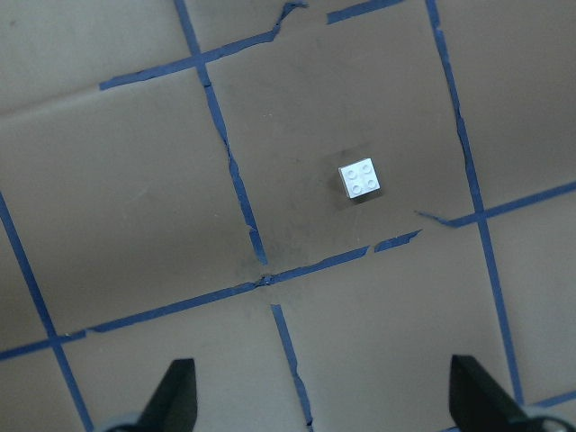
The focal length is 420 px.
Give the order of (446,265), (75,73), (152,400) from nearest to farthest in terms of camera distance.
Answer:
(152,400)
(75,73)
(446,265)

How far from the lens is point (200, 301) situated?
44.8 cm

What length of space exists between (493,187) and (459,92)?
10.8cm

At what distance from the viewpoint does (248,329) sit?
17.94 inches

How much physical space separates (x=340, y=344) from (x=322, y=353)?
2.2cm

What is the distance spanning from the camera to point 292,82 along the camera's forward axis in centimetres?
42.1

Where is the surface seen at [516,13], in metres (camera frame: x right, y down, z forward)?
(0.230, -0.208, 0.422)

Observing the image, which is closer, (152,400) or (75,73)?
(152,400)

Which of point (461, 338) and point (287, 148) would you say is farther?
point (461, 338)

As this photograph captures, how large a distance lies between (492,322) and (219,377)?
312 mm

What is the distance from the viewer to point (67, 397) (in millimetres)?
456

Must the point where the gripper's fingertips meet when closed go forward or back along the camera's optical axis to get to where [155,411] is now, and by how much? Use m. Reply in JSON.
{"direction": "back", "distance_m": 0.048}

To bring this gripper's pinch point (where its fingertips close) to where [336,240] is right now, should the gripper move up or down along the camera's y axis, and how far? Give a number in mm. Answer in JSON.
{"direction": "up", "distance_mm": 33}

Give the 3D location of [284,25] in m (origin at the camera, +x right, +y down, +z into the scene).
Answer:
(-0.004, -0.190, 0.413)

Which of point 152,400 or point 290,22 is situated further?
point 290,22

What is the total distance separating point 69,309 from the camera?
1.450 feet

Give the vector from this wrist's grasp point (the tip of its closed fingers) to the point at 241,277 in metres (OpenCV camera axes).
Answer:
(-0.063, 0.007, 0.287)

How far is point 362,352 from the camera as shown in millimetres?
466

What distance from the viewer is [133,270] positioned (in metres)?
0.440

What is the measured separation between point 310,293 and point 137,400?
226 mm

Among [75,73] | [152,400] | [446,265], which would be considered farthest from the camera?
[446,265]

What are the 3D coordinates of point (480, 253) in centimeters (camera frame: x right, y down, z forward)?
(20.9, 3.9, 45.6)

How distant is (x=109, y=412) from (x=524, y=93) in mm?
563

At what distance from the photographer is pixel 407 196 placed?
1.455ft

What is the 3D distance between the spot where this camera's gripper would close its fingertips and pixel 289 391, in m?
0.337

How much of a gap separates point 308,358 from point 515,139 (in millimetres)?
324

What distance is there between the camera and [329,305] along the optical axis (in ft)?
1.498
